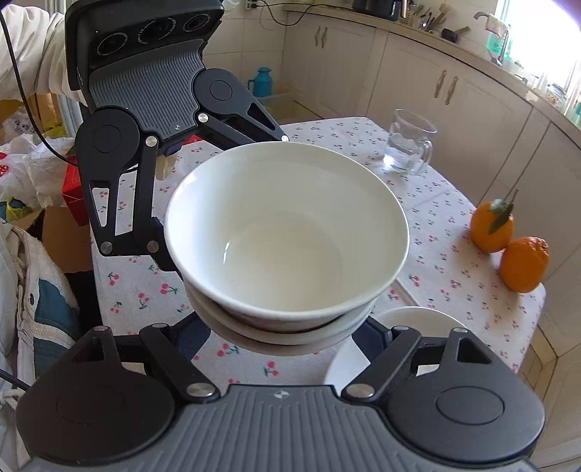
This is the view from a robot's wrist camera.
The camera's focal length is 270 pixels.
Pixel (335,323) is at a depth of 8.9 centimetres.
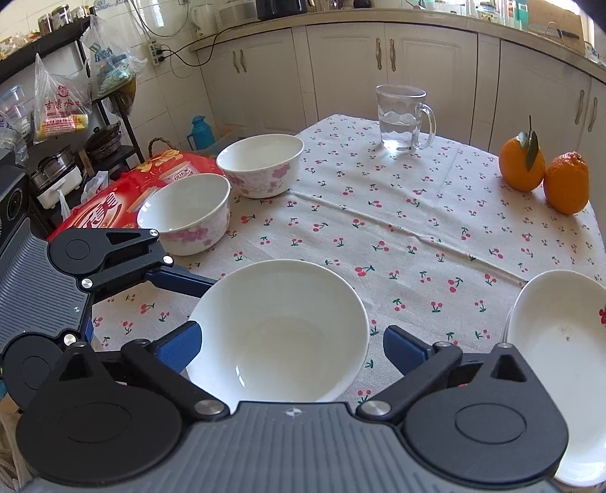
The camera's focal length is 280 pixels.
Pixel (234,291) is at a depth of 18.2 centimetres.
